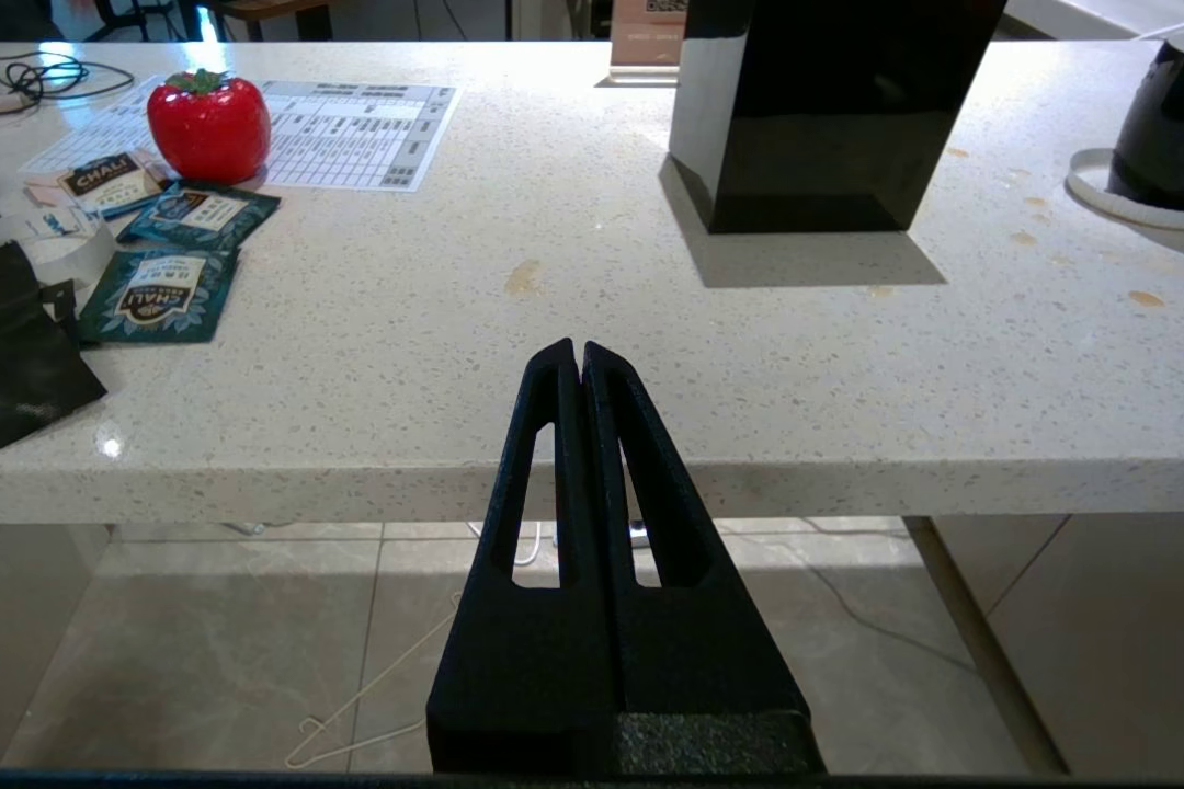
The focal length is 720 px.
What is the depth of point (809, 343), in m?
0.362
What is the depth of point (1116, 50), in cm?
65.6
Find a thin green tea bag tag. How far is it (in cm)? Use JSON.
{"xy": [162, 288], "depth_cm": 36.8}
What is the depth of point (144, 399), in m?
0.318
